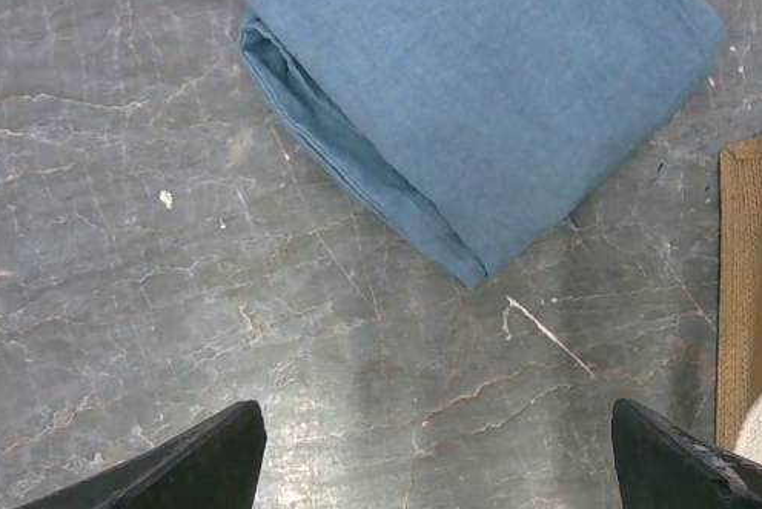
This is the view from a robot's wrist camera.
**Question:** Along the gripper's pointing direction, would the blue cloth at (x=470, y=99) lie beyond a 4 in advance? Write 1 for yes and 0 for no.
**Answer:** 1

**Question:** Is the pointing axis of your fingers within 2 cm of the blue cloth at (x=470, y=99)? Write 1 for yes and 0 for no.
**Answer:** 0

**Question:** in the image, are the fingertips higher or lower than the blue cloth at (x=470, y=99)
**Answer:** lower

